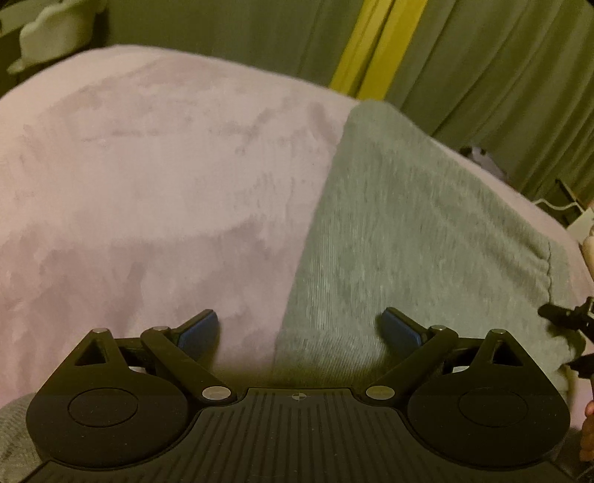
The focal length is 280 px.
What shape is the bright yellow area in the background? It is a long, narrow, slanted band.
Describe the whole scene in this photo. A greyish-green piece of fabric lies on a pale pink surface, with a black gripper in the foreground. Behind it are greenish drapes with a bright yellow stripe. At the right edge, part of another black device and some fingers can be seen.
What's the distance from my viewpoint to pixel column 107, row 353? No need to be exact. 7 cm
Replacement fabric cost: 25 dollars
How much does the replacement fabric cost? The replacement fabric costs 25 dollars.
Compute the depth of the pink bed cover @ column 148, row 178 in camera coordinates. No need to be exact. 22 cm
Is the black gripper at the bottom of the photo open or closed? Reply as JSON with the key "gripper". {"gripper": "open"}
